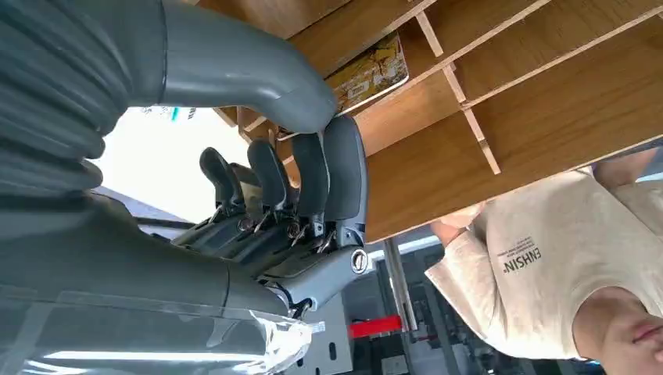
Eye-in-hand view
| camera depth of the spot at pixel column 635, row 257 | 0.661 m |
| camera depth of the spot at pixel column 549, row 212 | 0.729 m |
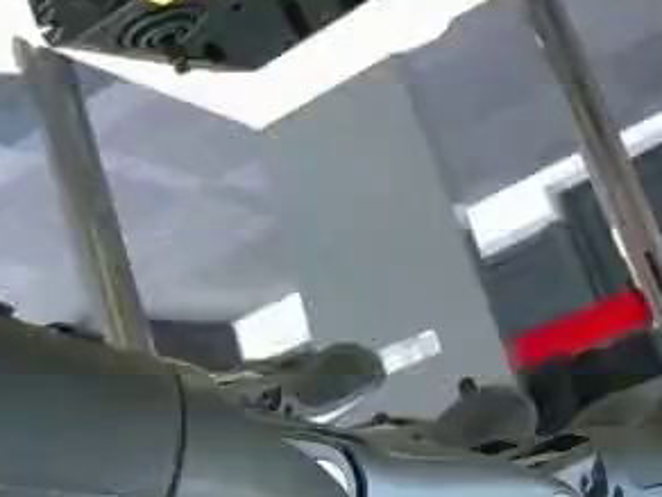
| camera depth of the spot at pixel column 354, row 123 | 1.198 m |
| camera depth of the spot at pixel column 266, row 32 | 0.453 m |
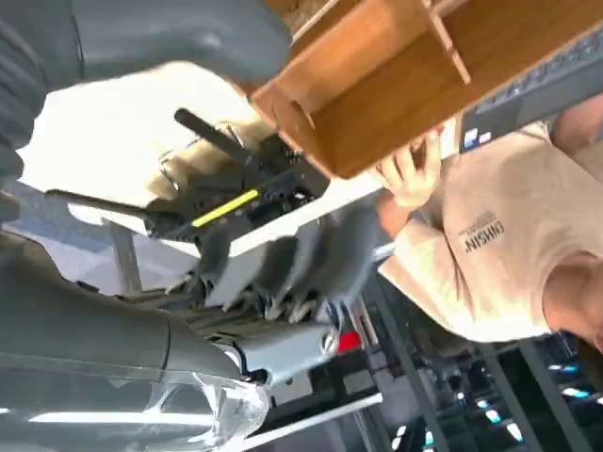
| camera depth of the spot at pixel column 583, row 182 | 0.796 m |
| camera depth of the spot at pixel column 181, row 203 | 0.407 m |
